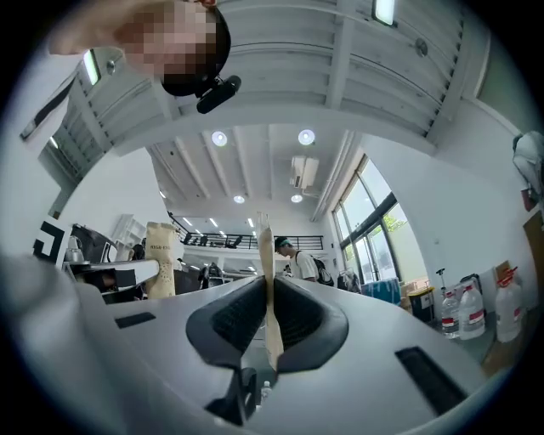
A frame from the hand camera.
**Which of these is closer to the viewer: pixel (327, 192) or pixel (189, 124)?**
Pixel (189, 124) is closest.

**How far away from the viewer does pixel (234, 110) sit? Use metres.**
I'd estimate 1.03 metres.

**How far does pixel (334, 145) lie from the point of view of this shot? Use metres.**
4.11 metres.

